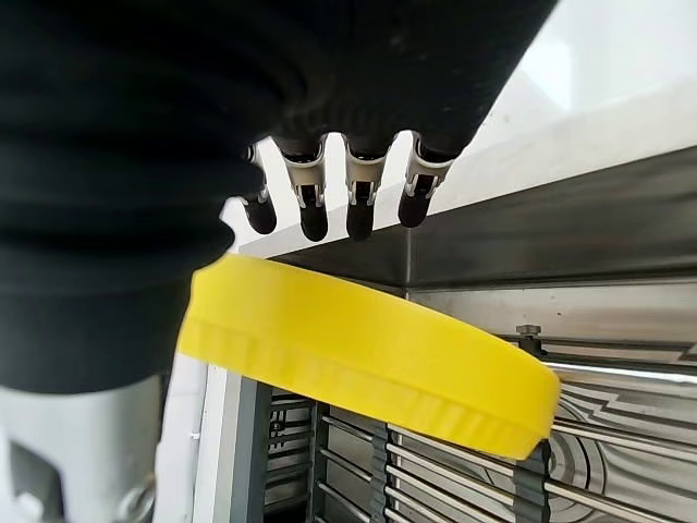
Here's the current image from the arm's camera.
Need the farther of the spot at pixel (452, 135) and the spot at pixel (315, 311) from the camera. Answer in a sentence.
The spot at pixel (315, 311), it's more distant.
The spot at pixel (173, 331) and the spot at pixel (237, 460): which of them is farther from the lens? Answer in a sentence.
The spot at pixel (237, 460) is farther.
What depth does the camera see the spot at pixel (502, 396) at? Answer in a sentence.
It's 0.128 m away.
If I drew a straight line from the spot at pixel (285, 31) to the spot at pixel (188, 290), how long would it be? Answer in a sentence.
The distance is about 0.047 m.
